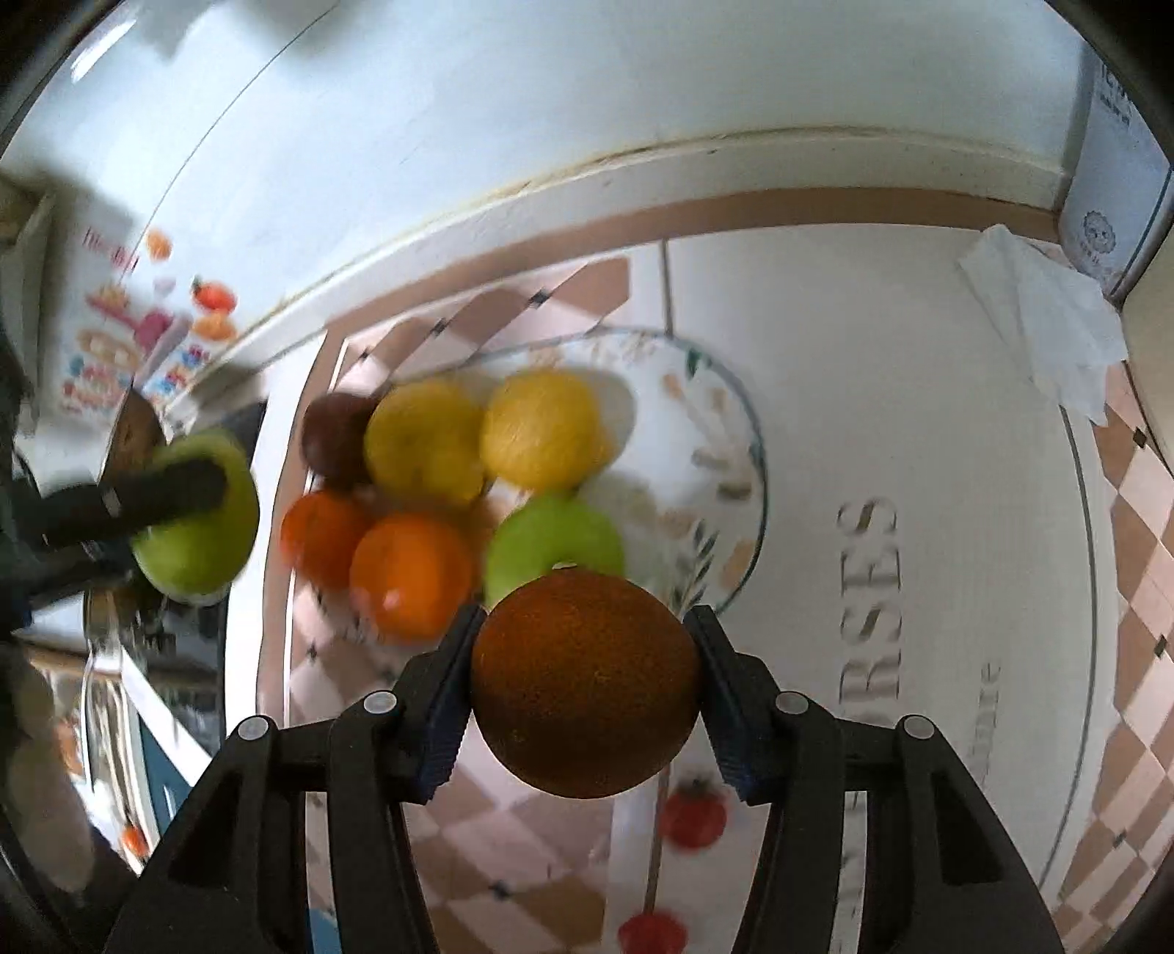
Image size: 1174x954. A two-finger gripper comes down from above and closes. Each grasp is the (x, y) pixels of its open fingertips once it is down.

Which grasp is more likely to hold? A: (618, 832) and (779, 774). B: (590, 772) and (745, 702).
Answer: A

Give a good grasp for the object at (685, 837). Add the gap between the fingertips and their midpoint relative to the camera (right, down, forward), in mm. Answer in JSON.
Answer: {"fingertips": [[645, 795], [751, 823]], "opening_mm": 48, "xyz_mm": [48, 132, 154]}

